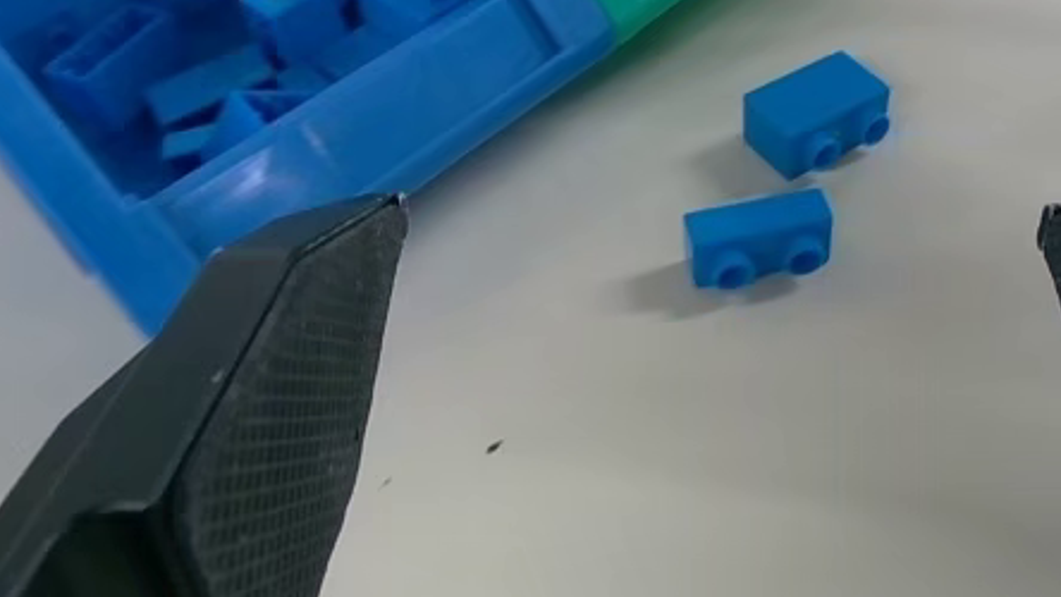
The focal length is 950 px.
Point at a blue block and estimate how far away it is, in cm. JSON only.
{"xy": [820, 111], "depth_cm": 22.8}
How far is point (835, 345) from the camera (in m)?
0.20
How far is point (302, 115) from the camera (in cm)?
19.1
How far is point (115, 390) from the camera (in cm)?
6.4
